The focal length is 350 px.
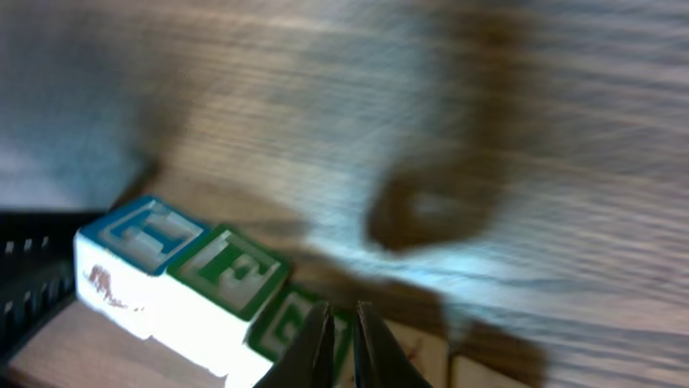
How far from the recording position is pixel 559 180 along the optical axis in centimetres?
8.4

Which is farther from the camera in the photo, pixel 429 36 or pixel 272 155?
pixel 272 155

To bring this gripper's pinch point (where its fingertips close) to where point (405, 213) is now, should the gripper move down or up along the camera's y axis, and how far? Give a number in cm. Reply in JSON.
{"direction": "up", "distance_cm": 2.9}

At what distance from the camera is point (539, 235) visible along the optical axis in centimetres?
9.1

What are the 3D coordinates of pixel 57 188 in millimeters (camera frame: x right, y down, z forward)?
(-119, -2, 145)

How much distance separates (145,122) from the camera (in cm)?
11.6

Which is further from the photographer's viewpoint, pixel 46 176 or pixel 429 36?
pixel 46 176

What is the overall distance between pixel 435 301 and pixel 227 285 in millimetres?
65

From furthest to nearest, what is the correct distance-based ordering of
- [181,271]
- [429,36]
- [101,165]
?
[101,165]
[181,271]
[429,36]

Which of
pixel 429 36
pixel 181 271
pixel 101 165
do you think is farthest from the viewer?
pixel 101 165

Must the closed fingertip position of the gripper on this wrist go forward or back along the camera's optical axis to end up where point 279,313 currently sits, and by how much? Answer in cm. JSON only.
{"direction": "forward", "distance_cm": 2.0}

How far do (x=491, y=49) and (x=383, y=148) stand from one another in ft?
0.112

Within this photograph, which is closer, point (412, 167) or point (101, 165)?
point (412, 167)

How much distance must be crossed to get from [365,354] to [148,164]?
0.101m

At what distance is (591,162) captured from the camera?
0.080m

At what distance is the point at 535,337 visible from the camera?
105mm

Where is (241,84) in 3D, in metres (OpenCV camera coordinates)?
(-0.028, -0.031, 0.099)

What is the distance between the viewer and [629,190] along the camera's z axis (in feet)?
0.263

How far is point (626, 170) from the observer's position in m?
0.079

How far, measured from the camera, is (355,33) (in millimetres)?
84

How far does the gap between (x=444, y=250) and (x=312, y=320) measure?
0.146 ft

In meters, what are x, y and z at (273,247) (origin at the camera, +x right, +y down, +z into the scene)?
(-0.023, 0.019, 0.122)

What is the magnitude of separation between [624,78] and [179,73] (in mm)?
113

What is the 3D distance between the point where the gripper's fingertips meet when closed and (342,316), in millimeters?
32

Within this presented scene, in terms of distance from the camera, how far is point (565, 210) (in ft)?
0.284

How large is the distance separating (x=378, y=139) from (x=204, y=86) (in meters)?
0.054

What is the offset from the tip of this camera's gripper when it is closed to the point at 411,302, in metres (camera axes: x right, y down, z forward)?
(0.023, 0.001, 0.019)
